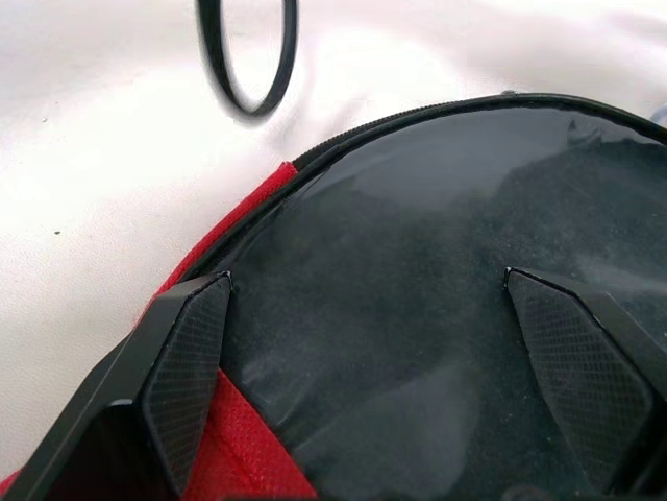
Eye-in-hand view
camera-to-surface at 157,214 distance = 0.123 meters
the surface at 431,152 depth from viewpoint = 0.125 meters
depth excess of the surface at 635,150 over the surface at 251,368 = 0.046 meters
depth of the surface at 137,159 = 0.135 meters
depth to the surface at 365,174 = 0.119 meters
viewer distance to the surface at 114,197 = 0.125 meters
